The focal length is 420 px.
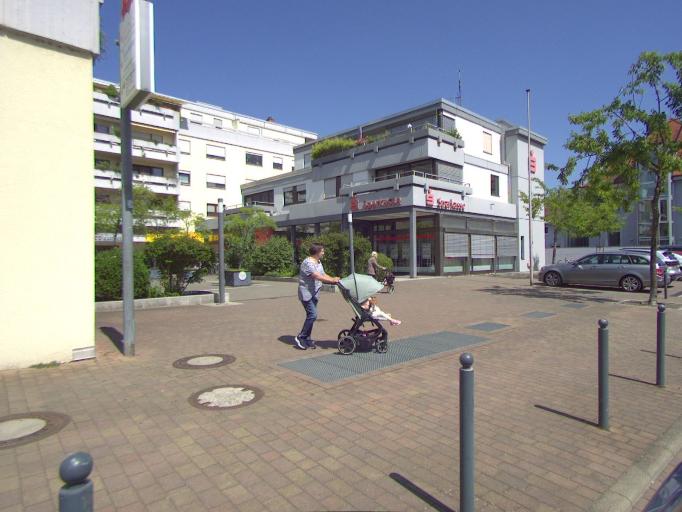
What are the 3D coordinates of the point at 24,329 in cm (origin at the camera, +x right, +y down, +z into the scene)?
(-380, 85, 523)

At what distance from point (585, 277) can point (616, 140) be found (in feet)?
20.4

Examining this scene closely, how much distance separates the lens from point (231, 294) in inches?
626

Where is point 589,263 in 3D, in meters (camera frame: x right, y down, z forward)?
(9.68, 0.27, 16.16)

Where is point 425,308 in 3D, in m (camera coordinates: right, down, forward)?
(2.16, 1.27, 10.69)

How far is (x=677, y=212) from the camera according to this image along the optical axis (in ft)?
107

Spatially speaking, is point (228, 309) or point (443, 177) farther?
point (443, 177)

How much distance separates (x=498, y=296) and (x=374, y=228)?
13.1 m

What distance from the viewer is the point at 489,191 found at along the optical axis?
87.1ft

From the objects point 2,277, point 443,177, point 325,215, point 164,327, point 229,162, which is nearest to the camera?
point 2,277

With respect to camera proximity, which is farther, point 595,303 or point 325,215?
point 325,215

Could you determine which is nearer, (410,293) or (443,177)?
(410,293)

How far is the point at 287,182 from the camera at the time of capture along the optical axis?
3170 centimetres

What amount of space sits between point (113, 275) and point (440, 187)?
16.2 meters

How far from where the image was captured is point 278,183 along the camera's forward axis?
3254 centimetres

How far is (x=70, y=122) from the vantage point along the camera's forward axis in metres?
5.54

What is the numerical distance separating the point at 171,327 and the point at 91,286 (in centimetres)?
253

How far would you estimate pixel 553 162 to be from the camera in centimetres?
1324

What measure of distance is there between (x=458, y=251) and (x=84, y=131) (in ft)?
65.4

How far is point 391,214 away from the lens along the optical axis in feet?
75.5

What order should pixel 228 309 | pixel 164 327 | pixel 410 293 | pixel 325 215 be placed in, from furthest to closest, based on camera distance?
pixel 325 215
pixel 410 293
pixel 228 309
pixel 164 327

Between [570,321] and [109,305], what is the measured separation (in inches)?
437

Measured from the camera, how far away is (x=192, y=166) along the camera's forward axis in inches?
1543
